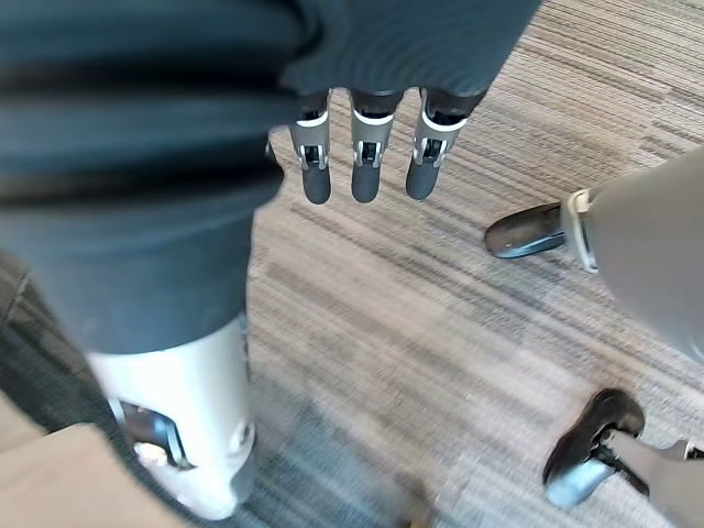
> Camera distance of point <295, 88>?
2.5 inches
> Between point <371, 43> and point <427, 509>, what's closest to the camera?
Point <371, 43>
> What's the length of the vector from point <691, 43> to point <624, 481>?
26.6 inches
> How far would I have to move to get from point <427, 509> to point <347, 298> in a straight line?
14.1 inches
